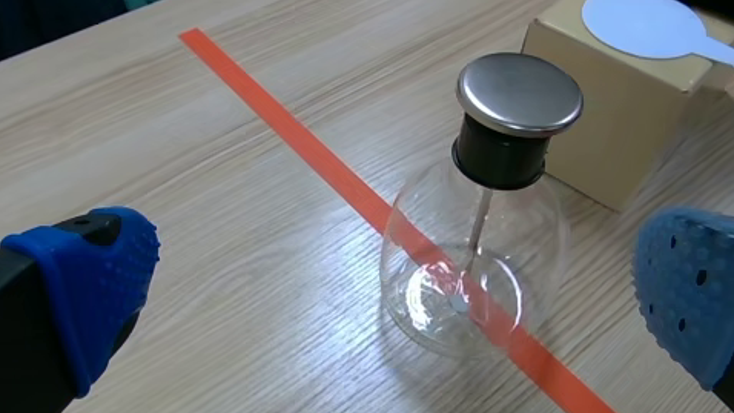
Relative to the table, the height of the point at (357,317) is 0 millimetres.
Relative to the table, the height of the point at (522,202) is 101 millimetres.
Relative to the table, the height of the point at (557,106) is 153 millimetres.
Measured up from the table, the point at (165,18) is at 0 millimetres.
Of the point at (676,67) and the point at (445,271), the point at (445,271) is lower.
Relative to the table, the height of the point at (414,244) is 71 millimetres.
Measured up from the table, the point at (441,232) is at 81 millimetres.
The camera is 306 millimetres above the table.
